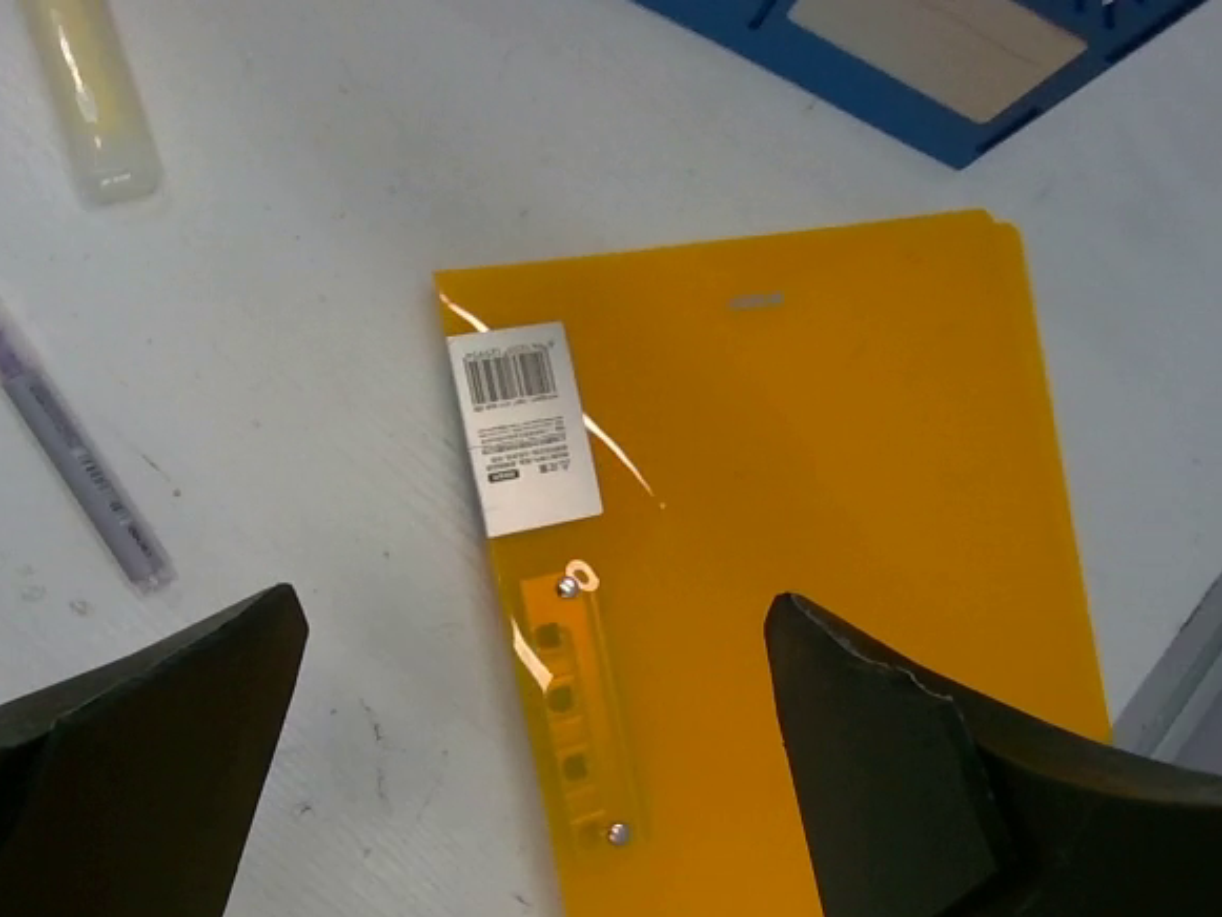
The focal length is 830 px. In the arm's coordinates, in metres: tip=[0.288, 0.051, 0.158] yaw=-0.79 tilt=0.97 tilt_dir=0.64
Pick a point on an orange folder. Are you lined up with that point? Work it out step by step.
Orange folder: at (819, 528)
Where the gripper would land if lowered vertically: (464, 592)
Offset right in the image ≈ 0.136 m
Offset up in the image ≈ 0.025 m
Image right, in the arm's axes = (cos(yaw), sin(yaw)) = (cos(-0.79), sin(-0.79)) = (0.704, -0.710)
Image up, in the arm's axes = (-sin(yaw), cos(yaw)) = (0.710, 0.704)
Move = offset right × image right + offset up × image up = 0.136 × (0.704, -0.710) + 0.025 × (0.710, 0.704) = (0.113, -0.079) m
New position = tip + move = (0.288, 0.051) + (0.113, -0.079) = (0.401, -0.028) m
Length of the move = √(0.113² + (-0.079)²) = 0.138 m
Lined up (within 0.02 m)? 0.138 ≥ 0.02, so no
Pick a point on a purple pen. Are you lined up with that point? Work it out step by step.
Purple pen: at (59, 421)
Where the gripper would land if lowered vertically: (464, 592)
Offset right in the image ≈ -0.133 m
Offset up in the image ≈ 0.053 m
Image right, in the arm's axes = (cos(yaw), sin(yaw)) = (cos(-0.79), sin(-0.79)) = (0.704, -0.710)
Image up, in the arm's axes = (-sin(yaw), cos(yaw)) = (0.710, 0.704)
Move = offset right × image right + offset up × image up = -0.133 × (0.704, -0.710) + 0.053 × (0.710, 0.704) = (-0.056, 0.132) m
New position = tip + move = (0.288, 0.051) + (-0.056, 0.132) = (0.232, 0.183) m
Length of the move = √((-0.056)² + 0.132²) = 0.143 m
Lined up (within 0.02 m)? 0.143 ≥ 0.02, so no
